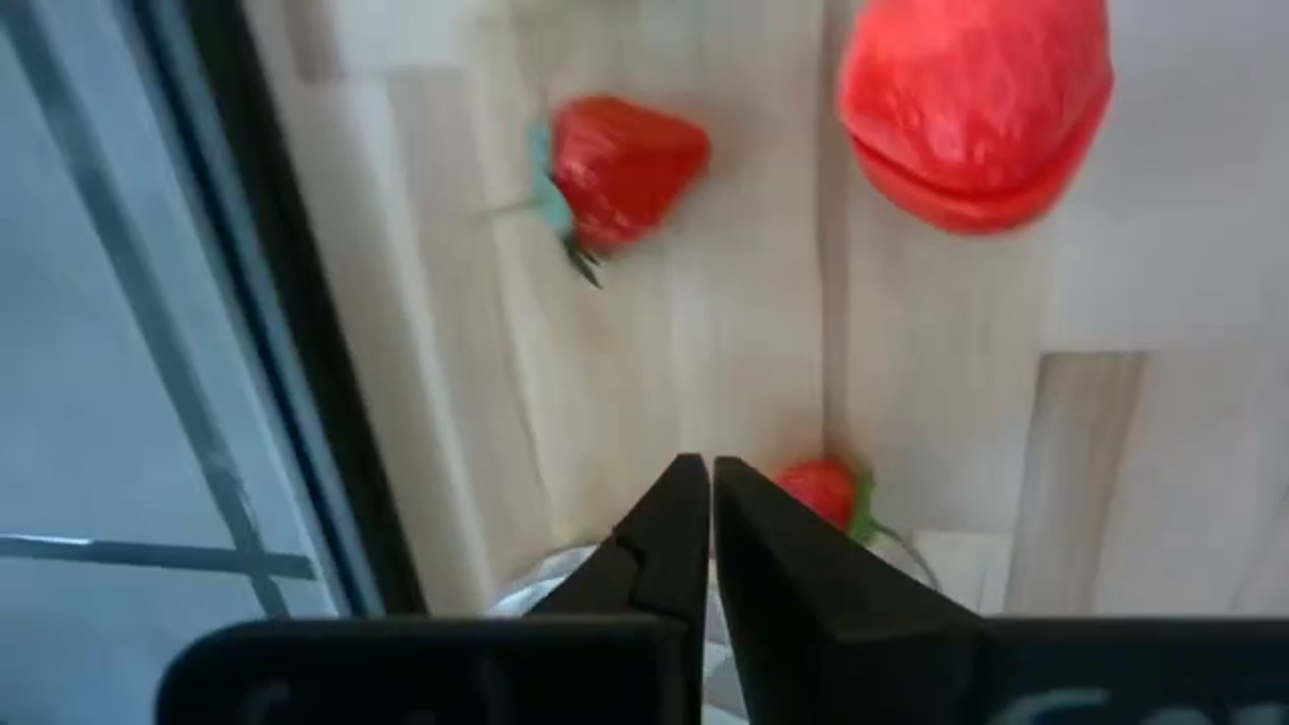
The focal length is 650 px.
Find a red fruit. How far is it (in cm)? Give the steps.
Location: (633, 152)
Opposite edges: (604, 95), (656, 223)
Span in pixels = √((656 − 604)² + (223 − 95)²) = 138 px
True span ≈ 2.7 cm
Distance from the camera = focal length × true span ÷ span in pixels = 650 × 2.7 ÷ 138 = 12.7 cm
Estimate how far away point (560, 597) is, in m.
0.06
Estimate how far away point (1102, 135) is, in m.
0.13
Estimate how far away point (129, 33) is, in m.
0.15
